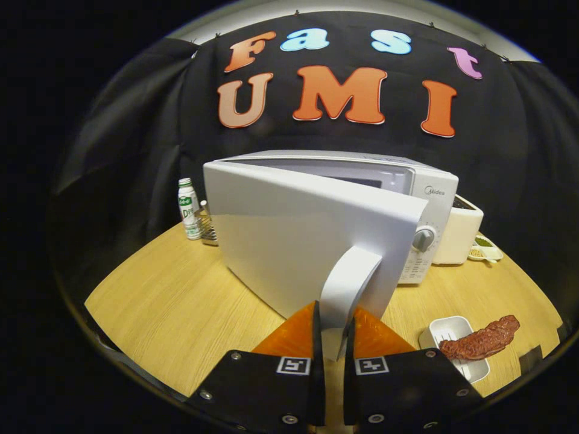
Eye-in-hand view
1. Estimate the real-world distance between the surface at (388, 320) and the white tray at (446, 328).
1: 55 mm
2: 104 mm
2: 104 mm
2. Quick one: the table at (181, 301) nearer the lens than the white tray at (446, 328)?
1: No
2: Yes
1: No
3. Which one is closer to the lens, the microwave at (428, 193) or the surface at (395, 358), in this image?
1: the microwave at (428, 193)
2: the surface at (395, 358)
2: the surface at (395, 358)
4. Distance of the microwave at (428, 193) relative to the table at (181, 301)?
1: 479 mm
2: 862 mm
1: 479 mm
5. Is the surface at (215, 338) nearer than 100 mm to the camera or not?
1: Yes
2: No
2: No
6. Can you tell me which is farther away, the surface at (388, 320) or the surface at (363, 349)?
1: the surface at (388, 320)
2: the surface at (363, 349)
1: the surface at (388, 320)
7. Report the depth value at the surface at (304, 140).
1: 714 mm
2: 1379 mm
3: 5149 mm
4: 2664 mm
1: 714 mm
